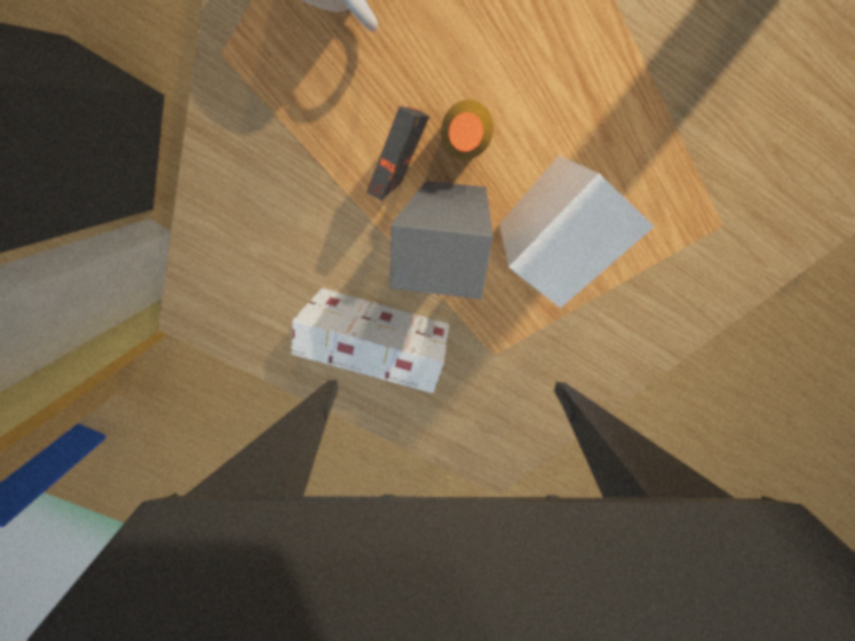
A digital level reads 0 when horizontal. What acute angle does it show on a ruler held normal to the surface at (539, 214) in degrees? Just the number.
0
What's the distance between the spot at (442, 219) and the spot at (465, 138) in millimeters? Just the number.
87
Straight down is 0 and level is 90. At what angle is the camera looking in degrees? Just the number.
32
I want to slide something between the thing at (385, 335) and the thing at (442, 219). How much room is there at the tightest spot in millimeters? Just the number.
147
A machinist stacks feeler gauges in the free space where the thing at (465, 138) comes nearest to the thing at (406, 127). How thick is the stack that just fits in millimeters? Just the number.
22
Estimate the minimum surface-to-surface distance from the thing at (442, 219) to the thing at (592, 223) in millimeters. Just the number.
25
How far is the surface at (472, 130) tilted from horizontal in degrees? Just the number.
0
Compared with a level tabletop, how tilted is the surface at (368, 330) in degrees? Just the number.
90
